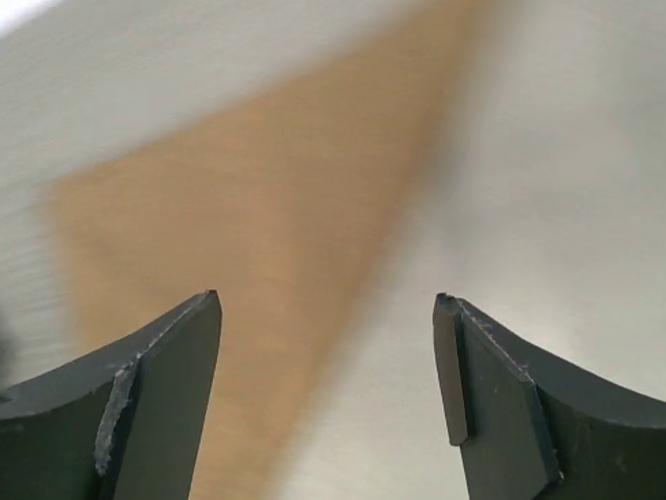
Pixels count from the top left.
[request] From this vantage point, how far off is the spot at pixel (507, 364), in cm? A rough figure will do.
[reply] 9cm
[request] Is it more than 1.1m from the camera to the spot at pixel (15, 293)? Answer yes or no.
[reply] no
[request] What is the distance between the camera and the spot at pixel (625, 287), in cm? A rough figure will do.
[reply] 30cm
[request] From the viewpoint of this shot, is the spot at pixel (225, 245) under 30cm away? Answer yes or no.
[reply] no
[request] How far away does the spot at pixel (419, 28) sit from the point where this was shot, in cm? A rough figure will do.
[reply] 35cm
